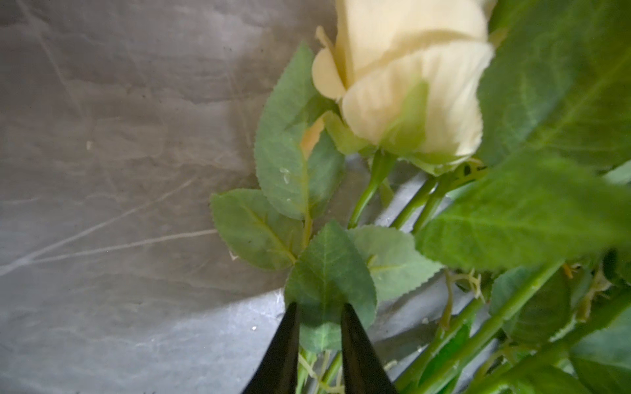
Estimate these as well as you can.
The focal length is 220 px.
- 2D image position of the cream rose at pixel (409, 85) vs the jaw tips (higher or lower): higher
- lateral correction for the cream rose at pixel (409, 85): right
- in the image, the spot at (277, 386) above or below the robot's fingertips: below
